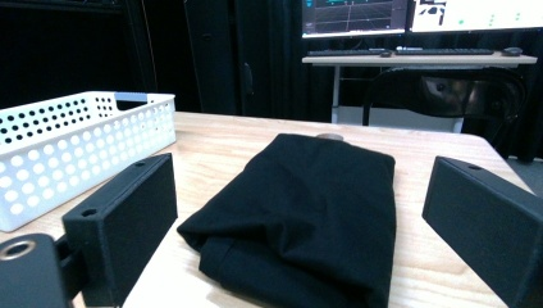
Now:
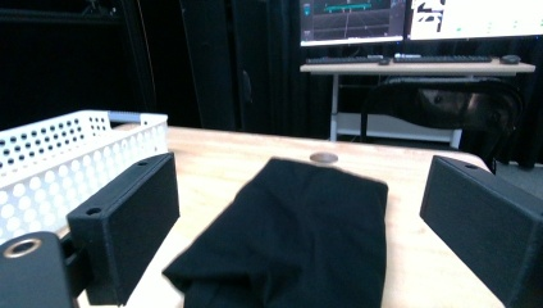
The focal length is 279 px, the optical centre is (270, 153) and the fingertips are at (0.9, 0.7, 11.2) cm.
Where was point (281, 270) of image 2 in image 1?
[295, 224]
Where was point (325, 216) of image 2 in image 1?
[335, 183]
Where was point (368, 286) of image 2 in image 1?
[380, 242]
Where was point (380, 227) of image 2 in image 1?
[390, 193]
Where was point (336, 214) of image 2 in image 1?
[345, 182]
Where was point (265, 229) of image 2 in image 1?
[277, 192]
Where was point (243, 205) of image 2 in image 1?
[254, 172]
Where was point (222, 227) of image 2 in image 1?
[234, 190]
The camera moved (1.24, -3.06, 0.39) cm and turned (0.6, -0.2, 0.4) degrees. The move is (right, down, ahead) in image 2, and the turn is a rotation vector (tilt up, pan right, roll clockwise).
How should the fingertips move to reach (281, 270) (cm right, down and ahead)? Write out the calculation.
Match in image 1: (295, 224)
Lens distortion: small
Corrected for the turn = (295, 224) rotated by (-0.6, 0.2, -0.4) degrees = (297, 227)
Shift in y = 227 − 270 = -43 px
Pixels from centre = 227 − 153 = 74 px
Depth = (focal length × move down − pixels from centre × move ahead) ÷ shift = (279 × (-3.06) − 74 × 0.39) ÷ (-43) = (-853.74 − 28.86) ÷ (-43) = -882.6 ÷ (-43) = 20.5 cm
Right of the camera = (x − centre x) × depth ÷ focal length = (281 − 270) × 20.5 ÷ 279 = 0.8 cm
Down from the camera = (y − centre y) × depth ÷ focal length = (270 − 153) × 20.5 ÷ 279 = 8.6 cm
From the fingertips = (right, down, depth) − fingertips = (0.8, 8.6, 20.5) − (0.9, 0.7, 11.2) = (-0.1, 7.9, 9.3) cm
Would the fingertips close on that exact spot? no
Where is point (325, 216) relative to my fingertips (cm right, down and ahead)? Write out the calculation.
Match in image 1: (335, 183)
Lens distortion: small
Corrected for the turn = (335, 183) rotated by (-0.6, 0.2, -0.4) degrees = (336, 186)
Shift in y = 186 − 216 = -30 px
Pixels from centre = 186 − 153 = 33 px
Depth = (focal length × move down − pixels from centre × move ahead) ÷ shift = (279 × (-3.06) − 33 × 0.39) ÷ (-30) = (-853.74 − 12.87) ÷ (-30) = -866.61 ÷ (-30) = 28.9 cm
Right of the camera = (x − centre x) × depth ÷ focal length = (325 − 270) × 28.9 ÷ 279 = 5.7 cm
Down from the camera = (y − centre y) × depth ÷ focal length = (216 − 153) × 28.9 ÷ 279 = 6.5 cm
From the fingertips = (right, down, depth) − fingertips = (5.7, 6.5, 28.9) − (0.9, 0.7, 11.2) = (4.8, 5.8, 17.7) cm
Would the fingertips close on that exact spot? no
